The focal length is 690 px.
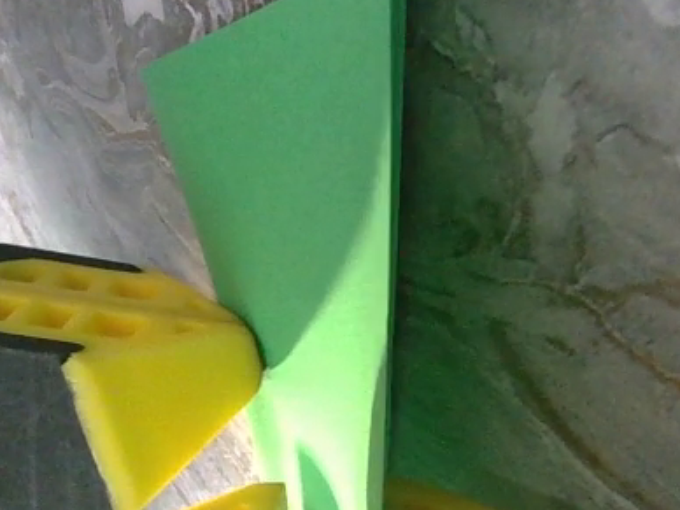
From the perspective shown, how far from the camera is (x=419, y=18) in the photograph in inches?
3.22

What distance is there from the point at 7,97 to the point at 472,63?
0.246m

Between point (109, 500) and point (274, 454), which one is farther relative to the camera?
point (274, 454)

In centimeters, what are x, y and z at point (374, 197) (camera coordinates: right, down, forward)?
(0.5, -0.8, 9.5)

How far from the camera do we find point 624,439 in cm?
7.7

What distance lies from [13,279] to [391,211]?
0.099 metres

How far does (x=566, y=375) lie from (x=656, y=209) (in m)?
0.024

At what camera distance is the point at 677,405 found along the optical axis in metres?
0.070

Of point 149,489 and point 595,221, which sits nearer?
point 595,221

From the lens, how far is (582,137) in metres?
0.070

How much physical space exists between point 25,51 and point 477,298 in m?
0.201

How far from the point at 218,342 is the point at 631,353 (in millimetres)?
84

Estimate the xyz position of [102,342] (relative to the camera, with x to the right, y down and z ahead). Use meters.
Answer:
(-0.044, 0.016, 0.124)

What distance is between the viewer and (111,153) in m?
0.187

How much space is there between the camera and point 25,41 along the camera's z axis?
0.732 ft

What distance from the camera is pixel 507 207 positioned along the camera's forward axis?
8.0 centimetres

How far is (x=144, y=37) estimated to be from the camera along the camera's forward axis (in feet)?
0.481

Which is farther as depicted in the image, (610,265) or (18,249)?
(18,249)

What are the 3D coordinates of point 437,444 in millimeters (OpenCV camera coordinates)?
(15, 29, 106)

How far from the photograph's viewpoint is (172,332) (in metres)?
0.134

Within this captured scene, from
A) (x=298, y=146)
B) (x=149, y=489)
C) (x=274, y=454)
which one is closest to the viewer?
(x=298, y=146)

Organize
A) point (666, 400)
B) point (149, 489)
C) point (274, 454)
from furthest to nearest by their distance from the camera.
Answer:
point (274, 454) > point (149, 489) > point (666, 400)

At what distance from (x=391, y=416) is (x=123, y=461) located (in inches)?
1.97
